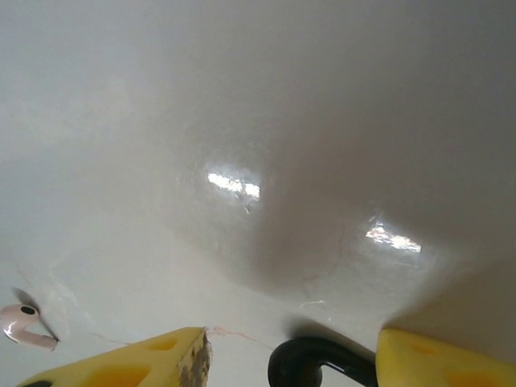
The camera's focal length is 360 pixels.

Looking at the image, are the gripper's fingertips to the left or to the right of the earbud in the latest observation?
right
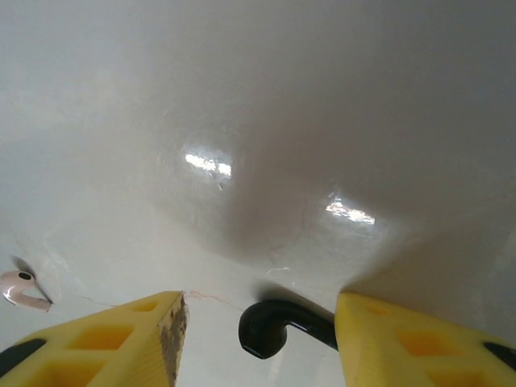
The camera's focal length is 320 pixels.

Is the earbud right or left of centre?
left
